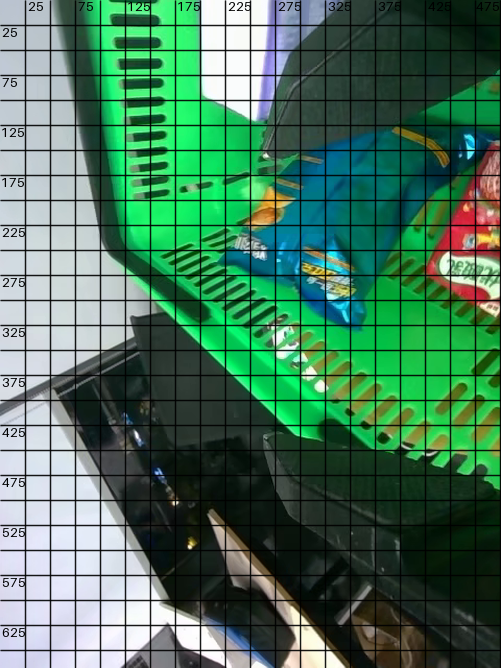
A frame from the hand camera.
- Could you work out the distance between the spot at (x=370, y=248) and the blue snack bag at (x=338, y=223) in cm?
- 2.7 cm
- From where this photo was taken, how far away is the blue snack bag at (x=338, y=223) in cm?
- 27.6 cm
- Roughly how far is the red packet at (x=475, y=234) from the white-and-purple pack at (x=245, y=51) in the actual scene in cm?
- 19.6 cm
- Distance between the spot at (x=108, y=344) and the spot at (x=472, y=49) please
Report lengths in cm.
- 94.1 cm
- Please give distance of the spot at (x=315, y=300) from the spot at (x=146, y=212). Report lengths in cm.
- 17.4 cm
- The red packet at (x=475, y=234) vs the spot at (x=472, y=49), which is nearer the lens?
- the spot at (x=472, y=49)
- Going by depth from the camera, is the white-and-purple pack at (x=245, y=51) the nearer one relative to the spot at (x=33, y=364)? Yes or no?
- yes
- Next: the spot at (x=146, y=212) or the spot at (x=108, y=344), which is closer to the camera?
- the spot at (x=146, y=212)
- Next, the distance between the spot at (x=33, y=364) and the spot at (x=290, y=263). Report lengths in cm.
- 74.3 cm
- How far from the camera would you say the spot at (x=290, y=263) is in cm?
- 29.9 cm
